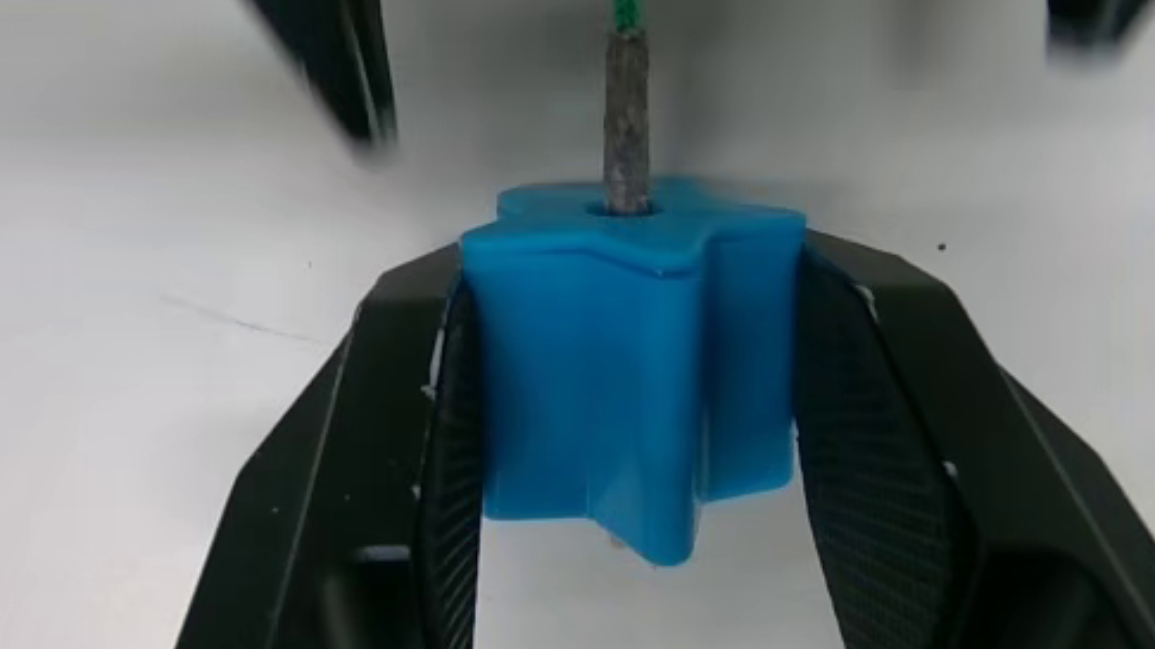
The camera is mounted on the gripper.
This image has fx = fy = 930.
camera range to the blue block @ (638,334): 78 mm
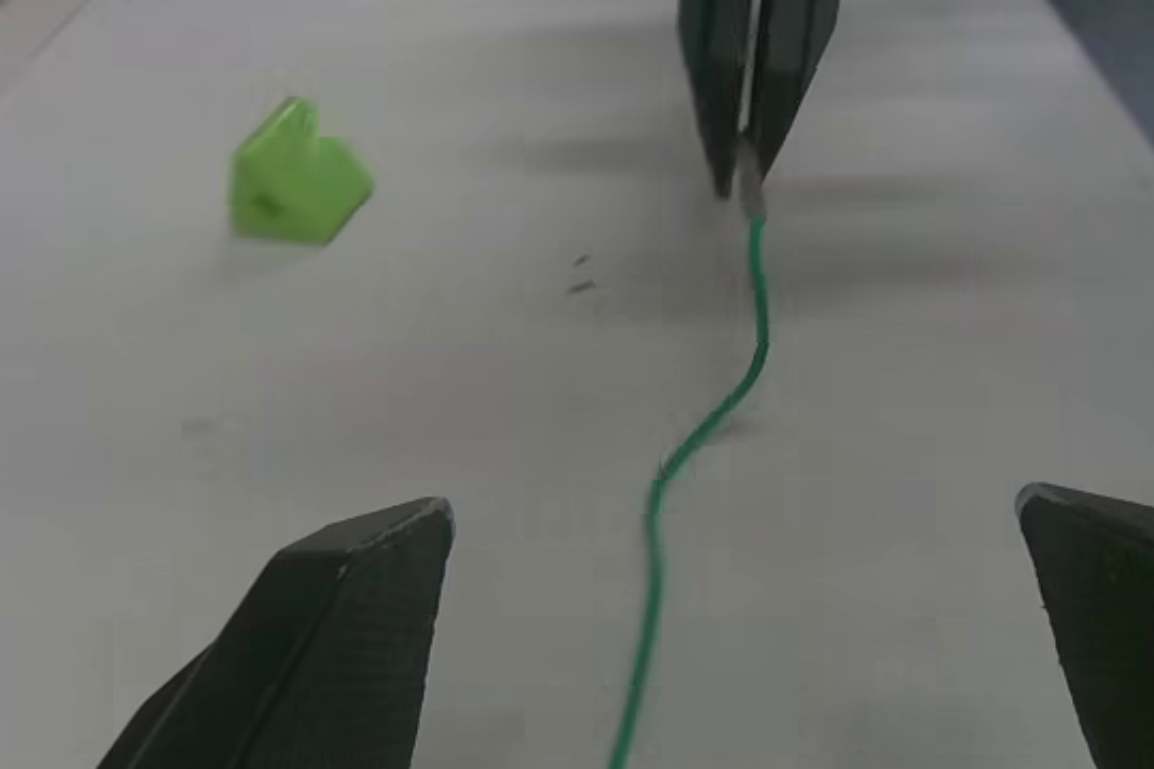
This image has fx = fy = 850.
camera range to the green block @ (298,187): 236 mm
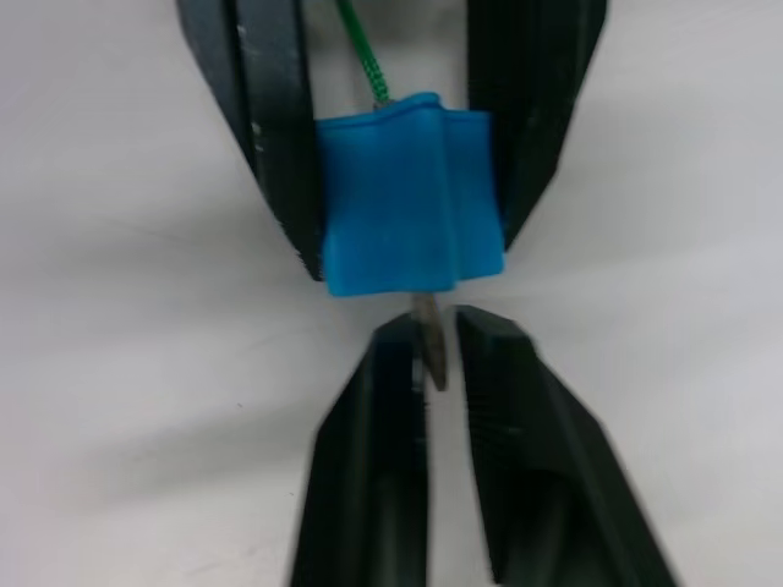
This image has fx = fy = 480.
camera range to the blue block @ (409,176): 76 mm
